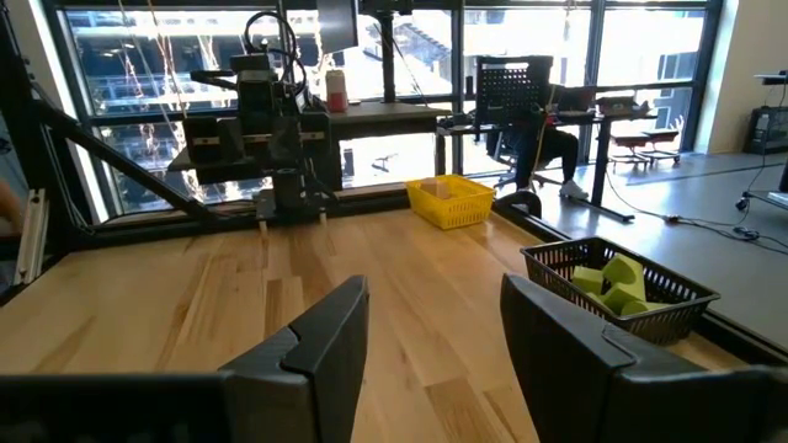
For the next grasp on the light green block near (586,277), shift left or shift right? Right
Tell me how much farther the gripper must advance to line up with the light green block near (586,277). Approx. 29.1 cm
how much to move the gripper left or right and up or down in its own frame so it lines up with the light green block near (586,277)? 19.0 cm to the right, then 15.3 cm down
